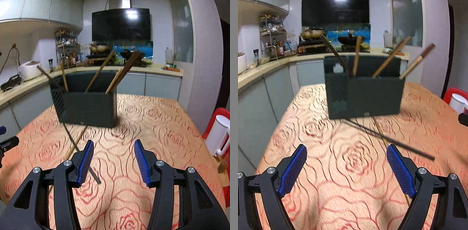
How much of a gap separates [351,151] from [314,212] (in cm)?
13.9

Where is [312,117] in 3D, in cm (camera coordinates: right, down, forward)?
(-11.7, 0.7, 33.9)

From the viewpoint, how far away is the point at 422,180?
63 millimetres

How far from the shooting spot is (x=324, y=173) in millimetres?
195

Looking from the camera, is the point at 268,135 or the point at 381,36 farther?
the point at 381,36

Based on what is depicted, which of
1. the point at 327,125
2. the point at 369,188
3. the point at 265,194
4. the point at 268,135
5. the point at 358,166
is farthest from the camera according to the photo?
the point at 268,135

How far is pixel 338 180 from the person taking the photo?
184mm

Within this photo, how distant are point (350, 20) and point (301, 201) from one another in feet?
5.411

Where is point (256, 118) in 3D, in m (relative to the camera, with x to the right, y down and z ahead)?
(-0.589, 0.020, 0.572)

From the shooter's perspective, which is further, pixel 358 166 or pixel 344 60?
pixel 344 60

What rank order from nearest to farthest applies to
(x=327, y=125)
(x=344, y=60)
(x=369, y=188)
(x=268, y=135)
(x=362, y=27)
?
(x=369, y=188) → (x=344, y=60) → (x=327, y=125) → (x=268, y=135) → (x=362, y=27)

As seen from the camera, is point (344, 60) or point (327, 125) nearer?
point (344, 60)

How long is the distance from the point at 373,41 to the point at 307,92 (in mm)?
1398

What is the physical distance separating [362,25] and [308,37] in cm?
74.1

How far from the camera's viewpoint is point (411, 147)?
24.7 cm

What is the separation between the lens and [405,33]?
102.2 cm

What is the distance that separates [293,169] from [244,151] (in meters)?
0.654

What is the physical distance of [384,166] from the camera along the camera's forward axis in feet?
0.685

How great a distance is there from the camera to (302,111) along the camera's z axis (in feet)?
1.200

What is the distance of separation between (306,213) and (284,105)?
3.394ft

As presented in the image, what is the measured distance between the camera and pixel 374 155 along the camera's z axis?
23.2 cm

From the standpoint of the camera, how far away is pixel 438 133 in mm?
280

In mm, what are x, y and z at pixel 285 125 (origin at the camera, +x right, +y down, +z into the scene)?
(-189, 31, 302)
